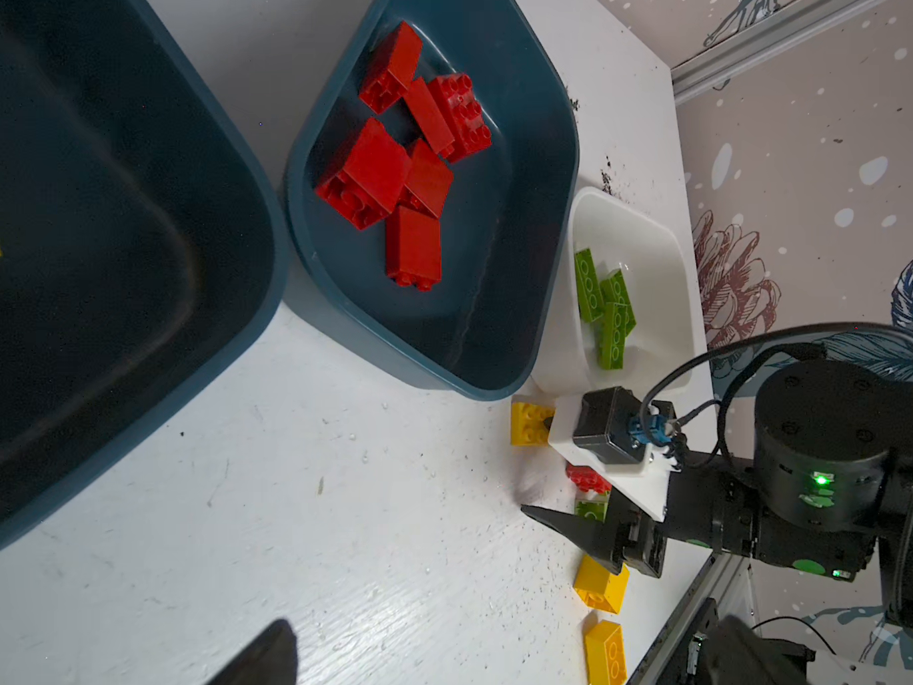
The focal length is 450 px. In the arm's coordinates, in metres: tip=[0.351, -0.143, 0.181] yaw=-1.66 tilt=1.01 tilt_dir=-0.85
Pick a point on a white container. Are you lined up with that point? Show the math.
White container: pixel (627, 242)
Spot straight below the gripper: (221, 554)
Error right in the picture ≈ 0.343 m
Error up in the picture ≈ 0.260 m
Picture right, in the arm's axes = (cos(yaw), sin(yaw)) = (cos(-1.66), sin(-1.66)) = (-0.089, -0.996)
Picture up, in the arm's axes = (-sin(yaw), cos(yaw)) = (0.996, -0.089)
Move = error right × picture right + error up × picture up = 0.343 × (-0.089, -0.996) + 0.260 × (0.996, -0.089) = (0.228, -0.365) m
New position = tip + move = (0.351, -0.143) + (0.228, -0.365) = (0.579, -0.508) m
Distance to move = √(0.228² + (-0.365)²) = 0.430 m
Lined up (within 0.02 m)? 0.430 ≥ 0.02, so no
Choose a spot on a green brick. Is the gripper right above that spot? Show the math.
Green brick: pixel (614, 286)
Spot straight below the gripper: (221, 554)
Error right in the picture ≈ 0.339 m
Error up in the picture ≈ 0.217 m
Picture right, in the arm's axes = (cos(yaw), sin(yaw)) = (cos(-1.66), sin(-1.66)) = (-0.089, -0.996)
Picture up, in the arm's axes = (-sin(yaw), cos(yaw)) = (0.996, -0.089)
Move = error right × picture right + error up × picture up = 0.339 × (-0.089, -0.996) + 0.217 × (0.996, -0.089) = (0.186, -0.357) m
New position = tip + move = (0.351, -0.143) + (0.186, -0.357) = (0.537, -0.500) m
Distance to move = √(0.186² + (-0.357)²) = 0.403 m
Lined up (within 0.02 m)? 0.403 ≥ 0.02, so no
